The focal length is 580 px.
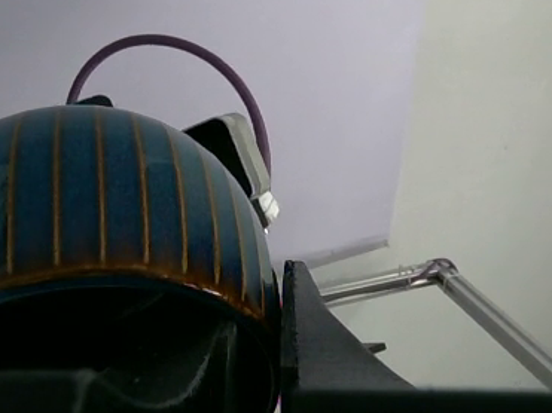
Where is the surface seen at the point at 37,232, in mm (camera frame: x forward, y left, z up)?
(96, 39, -4)

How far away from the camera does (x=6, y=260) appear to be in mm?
94

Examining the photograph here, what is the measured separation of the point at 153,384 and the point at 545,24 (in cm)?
105.1

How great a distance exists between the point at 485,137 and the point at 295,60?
1.370ft

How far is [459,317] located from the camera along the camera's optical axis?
1.205 meters

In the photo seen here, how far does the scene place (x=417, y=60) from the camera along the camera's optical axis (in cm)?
89.1

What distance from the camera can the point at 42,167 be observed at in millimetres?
103

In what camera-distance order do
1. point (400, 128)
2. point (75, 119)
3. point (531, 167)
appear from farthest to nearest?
1. point (531, 167)
2. point (400, 128)
3. point (75, 119)

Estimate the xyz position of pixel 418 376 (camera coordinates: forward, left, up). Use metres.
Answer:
(1.249, -0.308, -0.367)

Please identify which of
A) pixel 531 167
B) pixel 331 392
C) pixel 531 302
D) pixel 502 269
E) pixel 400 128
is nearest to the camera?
pixel 331 392

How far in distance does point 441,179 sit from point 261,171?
805 mm

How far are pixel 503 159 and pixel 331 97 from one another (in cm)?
40.7

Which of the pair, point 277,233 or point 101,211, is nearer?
point 101,211

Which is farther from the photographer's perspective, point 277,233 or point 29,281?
point 277,233

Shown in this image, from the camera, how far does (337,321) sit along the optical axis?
99 mm

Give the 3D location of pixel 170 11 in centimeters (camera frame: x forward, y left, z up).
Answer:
(70.8, 12.8, 23.8)

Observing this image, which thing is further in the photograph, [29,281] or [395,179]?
[395,179]

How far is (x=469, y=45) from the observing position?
0.915 metres

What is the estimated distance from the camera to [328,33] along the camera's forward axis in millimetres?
800

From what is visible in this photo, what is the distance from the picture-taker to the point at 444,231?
1089 mm

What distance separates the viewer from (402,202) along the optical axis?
1.018 meters

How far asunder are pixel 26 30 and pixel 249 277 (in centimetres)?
64.9

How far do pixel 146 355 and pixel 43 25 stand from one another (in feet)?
2.195
